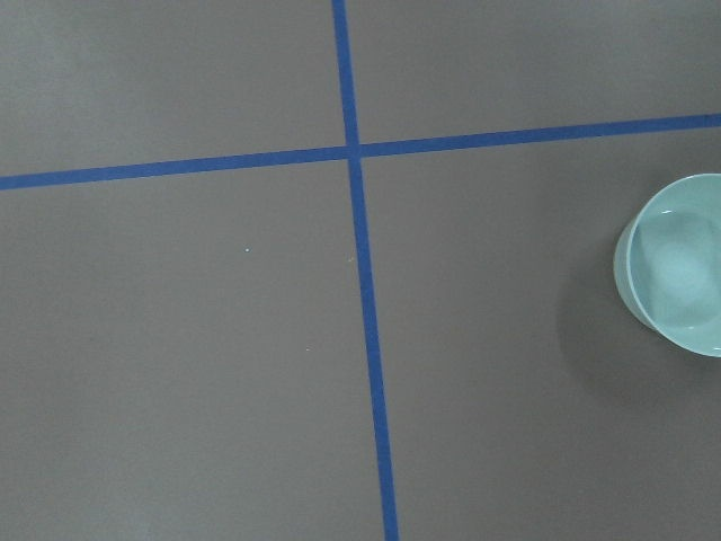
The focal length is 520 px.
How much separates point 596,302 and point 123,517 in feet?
1.267

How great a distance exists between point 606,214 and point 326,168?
0.213 m

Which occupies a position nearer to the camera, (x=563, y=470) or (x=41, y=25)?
(x=563, y=470)

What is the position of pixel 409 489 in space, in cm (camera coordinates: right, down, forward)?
(3.6, 15.9, 38.3)

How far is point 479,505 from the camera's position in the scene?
38.0 centimetres

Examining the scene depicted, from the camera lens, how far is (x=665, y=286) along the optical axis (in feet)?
1.257

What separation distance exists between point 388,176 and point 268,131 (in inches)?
3.86

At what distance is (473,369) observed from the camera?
1.267ft

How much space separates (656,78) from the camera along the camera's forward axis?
1.290 feet

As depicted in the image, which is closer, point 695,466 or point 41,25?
point 695,466

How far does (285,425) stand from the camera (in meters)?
0.389

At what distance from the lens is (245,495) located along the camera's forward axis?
0.387 meters

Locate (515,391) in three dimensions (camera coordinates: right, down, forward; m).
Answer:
(0.114, 0.087, 0.384)

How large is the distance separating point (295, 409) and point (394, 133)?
221 mm

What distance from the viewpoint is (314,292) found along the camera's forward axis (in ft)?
1.290

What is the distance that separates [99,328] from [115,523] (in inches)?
5.75

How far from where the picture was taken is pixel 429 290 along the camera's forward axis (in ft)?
1.281

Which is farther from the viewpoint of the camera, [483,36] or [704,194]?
[483,36]

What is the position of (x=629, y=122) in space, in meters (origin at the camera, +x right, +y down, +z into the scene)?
(0.202, -0.113, 0.392)

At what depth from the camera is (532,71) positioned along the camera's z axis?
39.7cm

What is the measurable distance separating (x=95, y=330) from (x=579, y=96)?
0.408 metres
